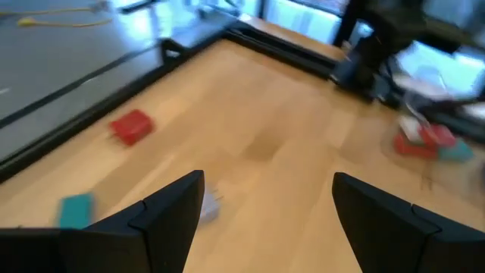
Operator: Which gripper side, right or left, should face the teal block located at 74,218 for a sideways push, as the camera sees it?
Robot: left
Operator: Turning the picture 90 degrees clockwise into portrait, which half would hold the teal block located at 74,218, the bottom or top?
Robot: top
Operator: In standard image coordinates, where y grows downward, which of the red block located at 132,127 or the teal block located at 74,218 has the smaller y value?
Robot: the red block
